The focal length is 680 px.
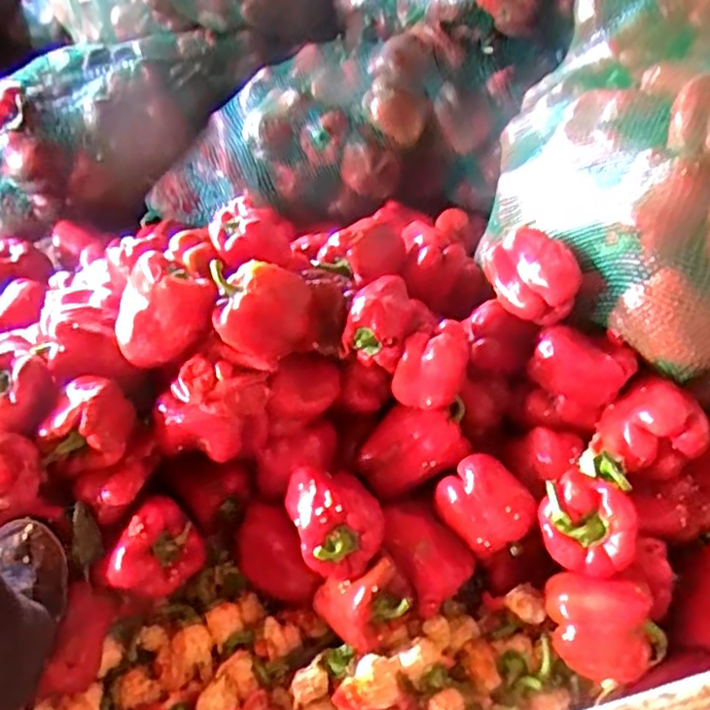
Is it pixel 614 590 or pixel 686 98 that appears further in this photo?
pixel 686 98

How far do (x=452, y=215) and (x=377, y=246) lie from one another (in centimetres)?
31.1

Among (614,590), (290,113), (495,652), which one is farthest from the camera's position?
(290,113)

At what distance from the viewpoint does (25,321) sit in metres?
0.947

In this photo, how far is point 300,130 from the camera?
3.597 ft

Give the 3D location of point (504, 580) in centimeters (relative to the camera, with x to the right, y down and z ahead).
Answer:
(15.9, 24.0, 72.3)

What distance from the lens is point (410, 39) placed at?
3.654 ft

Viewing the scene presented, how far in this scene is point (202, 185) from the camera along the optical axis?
1.113 metres

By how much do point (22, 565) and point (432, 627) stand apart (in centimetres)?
40.5

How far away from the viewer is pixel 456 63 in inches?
44.56

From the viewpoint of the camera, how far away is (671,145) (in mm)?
724

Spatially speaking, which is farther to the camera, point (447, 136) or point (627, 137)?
point (447, 136)

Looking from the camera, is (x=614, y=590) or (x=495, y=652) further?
(x=495, y=652)

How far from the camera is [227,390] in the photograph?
0.694 metres

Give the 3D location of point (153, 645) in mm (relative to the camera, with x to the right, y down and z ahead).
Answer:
(-206, 297, 694)

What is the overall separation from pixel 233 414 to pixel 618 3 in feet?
2.513

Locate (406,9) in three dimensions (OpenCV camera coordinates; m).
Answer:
(0.088, -0.595, 1.168)

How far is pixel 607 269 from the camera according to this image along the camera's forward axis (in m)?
0.736

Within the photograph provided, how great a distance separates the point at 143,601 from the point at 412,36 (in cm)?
93.7

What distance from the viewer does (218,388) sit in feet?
2.273

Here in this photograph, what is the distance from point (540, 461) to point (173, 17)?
3.704 feet

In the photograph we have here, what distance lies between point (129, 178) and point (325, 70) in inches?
15.30

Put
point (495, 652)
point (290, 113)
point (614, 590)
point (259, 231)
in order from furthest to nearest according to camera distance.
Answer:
1. point (290, 113)
2. point (259, 231)
3. point (495, 652)
4. point (614, 590)
